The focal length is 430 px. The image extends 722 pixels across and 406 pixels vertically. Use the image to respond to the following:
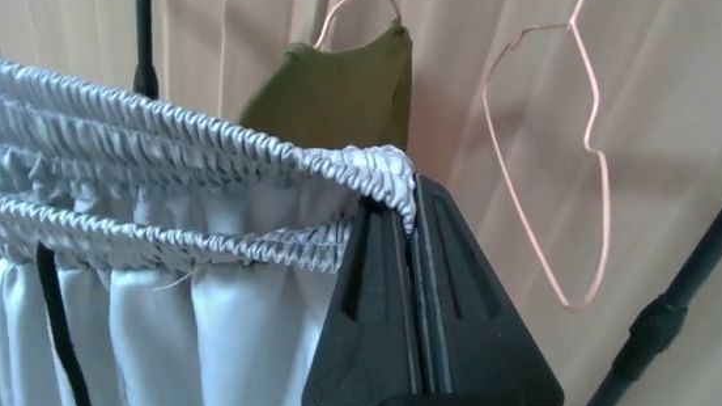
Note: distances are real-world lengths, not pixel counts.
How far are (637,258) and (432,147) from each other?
0.352 m

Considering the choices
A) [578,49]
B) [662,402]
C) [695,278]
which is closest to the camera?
[695,278]

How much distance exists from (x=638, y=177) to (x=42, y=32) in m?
1.089

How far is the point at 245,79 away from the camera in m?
0.736

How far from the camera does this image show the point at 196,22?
2.343 ft

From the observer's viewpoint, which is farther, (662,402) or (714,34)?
(662,402)

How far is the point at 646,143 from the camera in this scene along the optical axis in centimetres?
55.2

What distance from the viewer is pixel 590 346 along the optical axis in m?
0.730

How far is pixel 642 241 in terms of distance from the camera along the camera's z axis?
24.18 inches

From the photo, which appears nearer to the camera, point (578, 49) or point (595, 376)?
point (578, 49)

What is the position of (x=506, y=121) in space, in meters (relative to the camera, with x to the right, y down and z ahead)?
(0.209, -0.117, 0.606)

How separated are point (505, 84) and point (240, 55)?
43.0cm

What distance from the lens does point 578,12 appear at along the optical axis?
515 mm

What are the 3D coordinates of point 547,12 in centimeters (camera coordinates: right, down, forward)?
(23.4, -23.9, 52.8)

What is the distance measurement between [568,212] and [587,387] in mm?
371

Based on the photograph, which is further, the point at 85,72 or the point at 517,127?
the point at 85,72

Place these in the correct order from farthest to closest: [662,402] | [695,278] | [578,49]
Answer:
[662,402] → [578,49] → [695,278]

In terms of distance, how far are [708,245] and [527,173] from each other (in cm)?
28.3

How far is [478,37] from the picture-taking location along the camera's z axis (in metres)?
0.570

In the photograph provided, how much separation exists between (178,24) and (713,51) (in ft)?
2.526

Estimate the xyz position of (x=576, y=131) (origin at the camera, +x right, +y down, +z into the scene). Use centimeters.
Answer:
(29.5, -9.8, 57.8)

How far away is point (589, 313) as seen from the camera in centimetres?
70.2

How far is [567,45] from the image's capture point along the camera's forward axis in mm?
536
